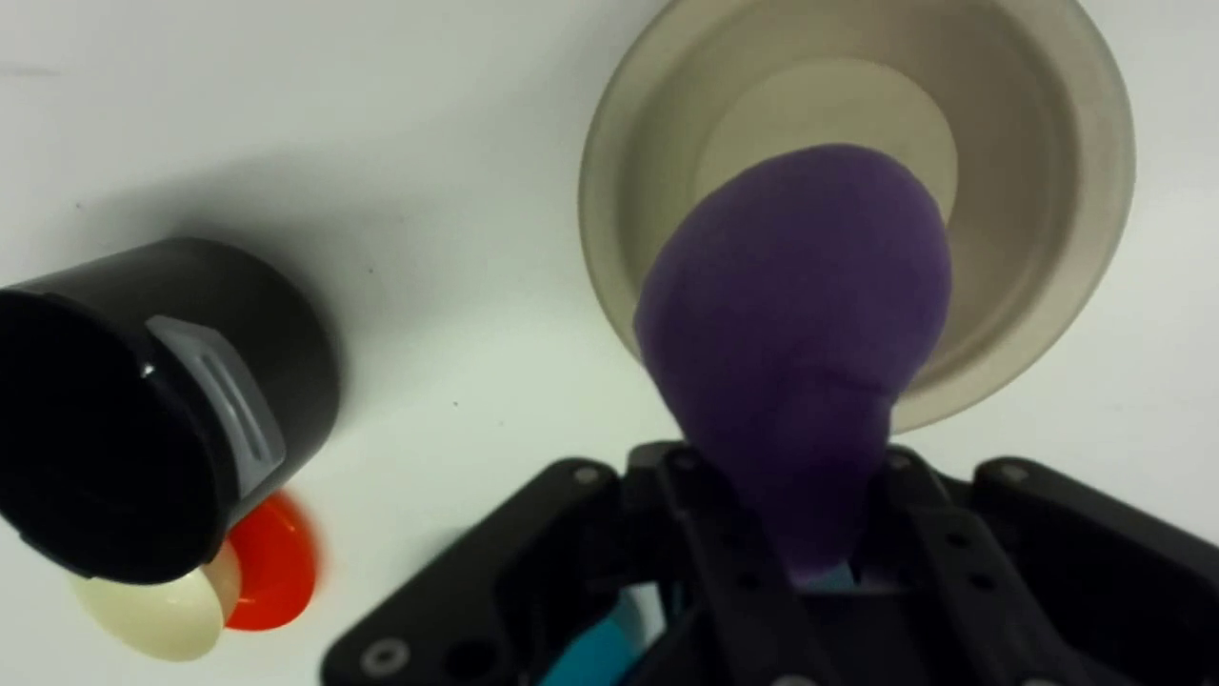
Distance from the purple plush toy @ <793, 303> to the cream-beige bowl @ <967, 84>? I get 0.146 m.
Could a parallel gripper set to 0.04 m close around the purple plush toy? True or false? false
